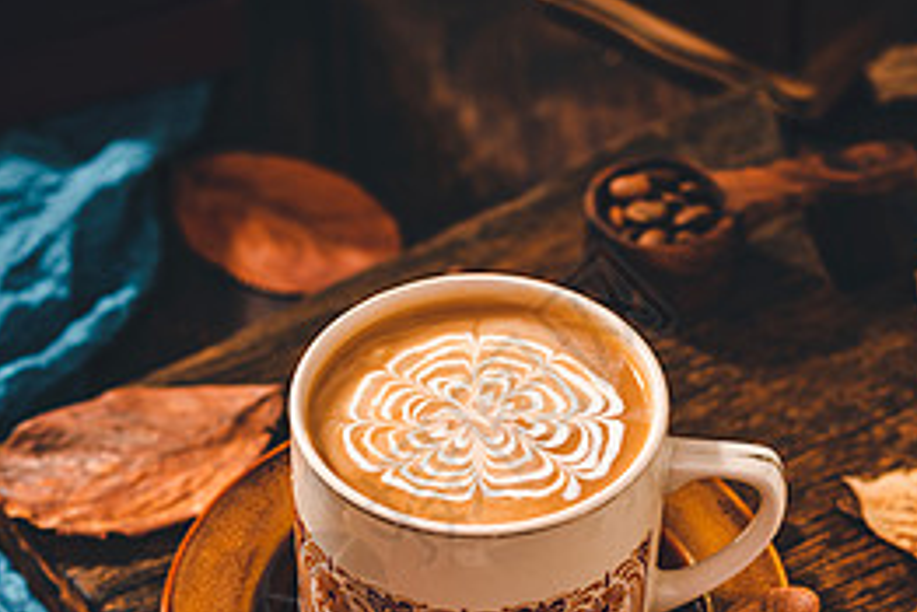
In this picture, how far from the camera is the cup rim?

about 49.3 centimeters

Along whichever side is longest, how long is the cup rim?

about 8.4 centimeters

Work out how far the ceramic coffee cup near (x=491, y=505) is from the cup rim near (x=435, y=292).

about 6.2 centimeters

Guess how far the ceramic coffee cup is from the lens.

about 45.6 centimeters

